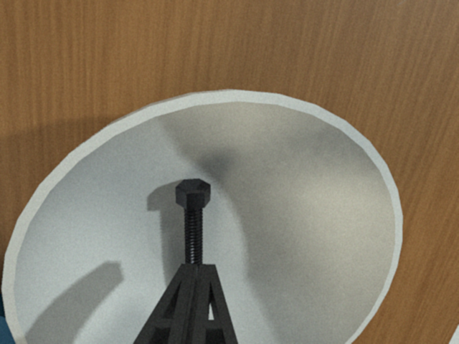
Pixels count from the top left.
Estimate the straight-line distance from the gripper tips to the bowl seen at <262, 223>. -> 4.7 centimeters
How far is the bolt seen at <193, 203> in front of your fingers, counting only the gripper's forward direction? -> 1.7 centimeters
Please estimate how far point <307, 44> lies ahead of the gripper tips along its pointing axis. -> 4.2 centimeters
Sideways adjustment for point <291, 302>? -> right by 4.1 centimeters
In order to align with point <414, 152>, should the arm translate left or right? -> right
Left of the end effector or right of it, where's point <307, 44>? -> right
